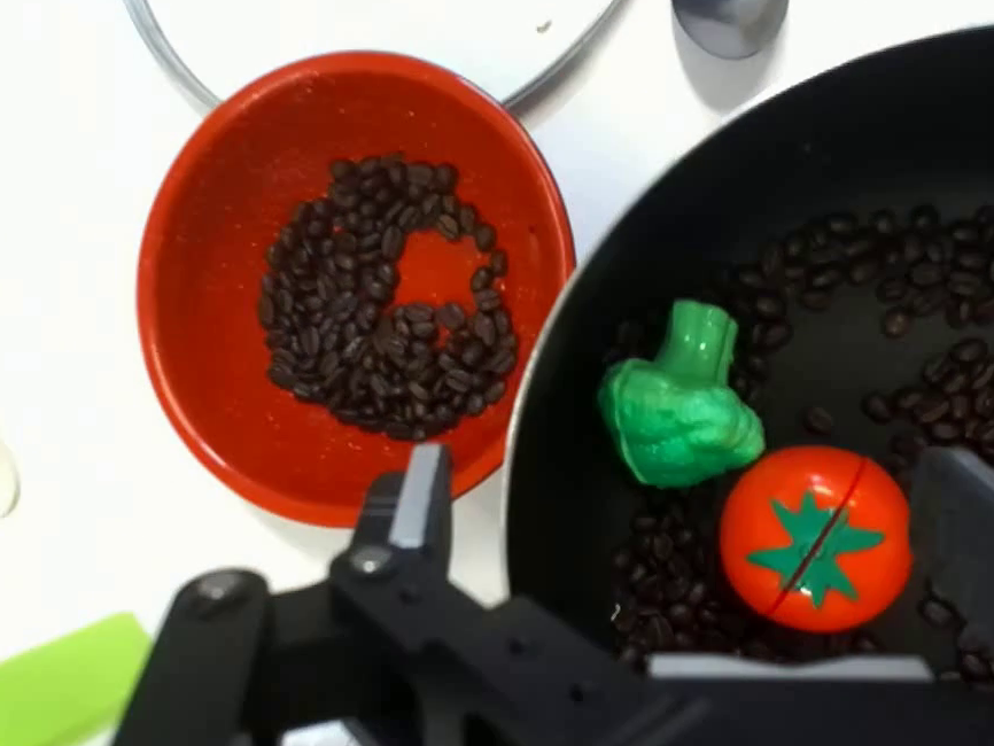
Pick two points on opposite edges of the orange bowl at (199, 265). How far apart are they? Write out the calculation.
Physical span ≈ 16.3 cm
Edges: (262, 509), (427, 63)
Span in the image = sqrt((427 - 262)^2 + (509 - 63)^2) = 476 px
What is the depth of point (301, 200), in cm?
34.0
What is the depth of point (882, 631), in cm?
29.6
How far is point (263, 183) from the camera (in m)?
0.328
